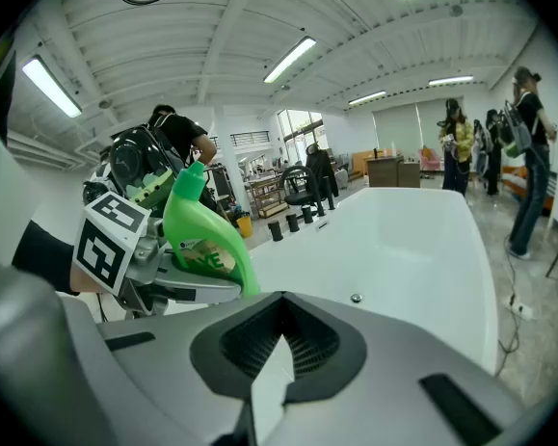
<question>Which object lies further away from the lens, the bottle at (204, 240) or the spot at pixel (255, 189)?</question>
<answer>spot at pixel (255, 189)</answer>
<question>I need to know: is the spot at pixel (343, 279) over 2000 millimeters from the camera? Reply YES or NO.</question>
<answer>NO</answer>
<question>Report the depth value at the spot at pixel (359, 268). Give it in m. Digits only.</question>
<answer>0.878</answer>
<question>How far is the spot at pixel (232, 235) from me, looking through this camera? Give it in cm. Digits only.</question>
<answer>15.7</answer>
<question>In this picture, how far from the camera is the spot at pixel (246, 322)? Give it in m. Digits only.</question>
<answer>0.066</answer>
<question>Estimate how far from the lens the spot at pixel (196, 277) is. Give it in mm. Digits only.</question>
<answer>142</answer>
